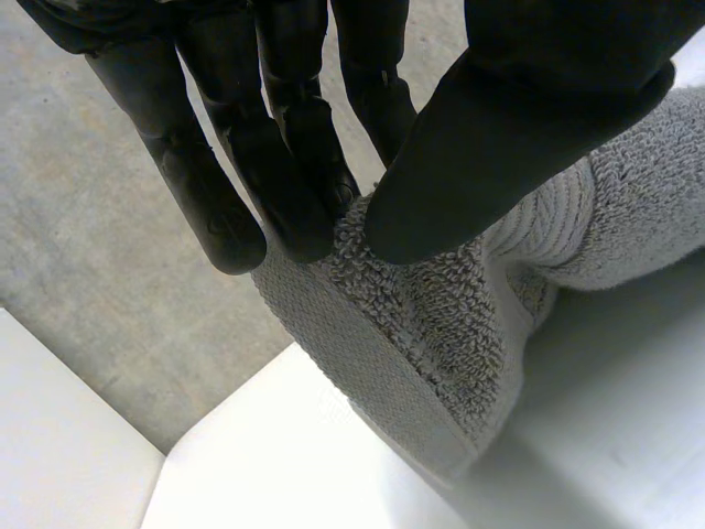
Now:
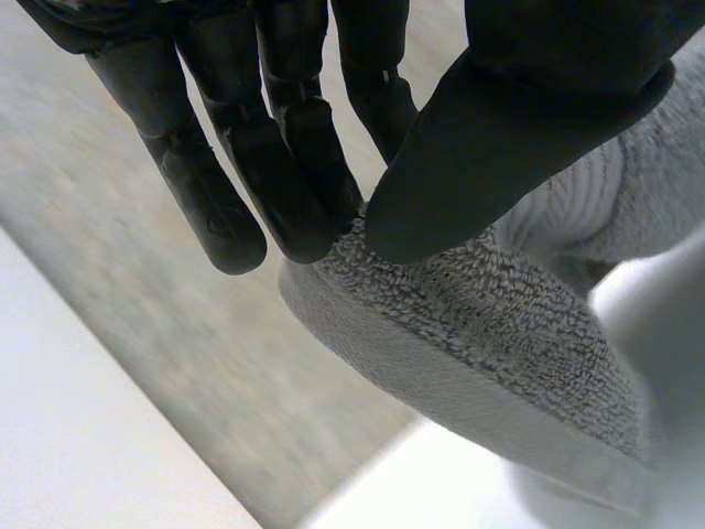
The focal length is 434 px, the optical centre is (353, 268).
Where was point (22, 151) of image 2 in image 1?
out of view
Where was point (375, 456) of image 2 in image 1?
[247, 378]
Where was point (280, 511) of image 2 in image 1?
[163, 425]
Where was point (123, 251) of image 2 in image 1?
out of view
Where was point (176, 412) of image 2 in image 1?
[60, 344]
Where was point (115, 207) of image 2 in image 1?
out of view
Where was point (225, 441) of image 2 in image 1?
[109, 368]
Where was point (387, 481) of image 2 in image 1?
[252, 395]
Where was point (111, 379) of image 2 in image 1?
out of view
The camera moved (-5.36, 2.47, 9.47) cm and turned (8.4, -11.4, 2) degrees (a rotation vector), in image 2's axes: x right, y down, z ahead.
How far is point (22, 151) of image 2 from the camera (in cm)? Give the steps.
Same point in image 1: out of view, so can't triangulate
Depth ≈ 57.1 cm
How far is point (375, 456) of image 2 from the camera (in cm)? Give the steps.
Same point in image 1: (247, 378)
Lens distortion: small
Corrected for the turn = (247, 378) rotated by (-8.4, 11.4, -2) degrees = (338, 447)
Parallax in x = 338 − 375 = -37 px
Pixels from centre = 338 − 353 = -15 px
Depth = (focal length × move right − pixels from centre × move ahead) / parallax = (434 × (-5.36) − (-15) × 9.47) / (-37) = (-2326.24 − (-142.05)) / (-37) = -2184.19 / (-37) = 59.0 cm
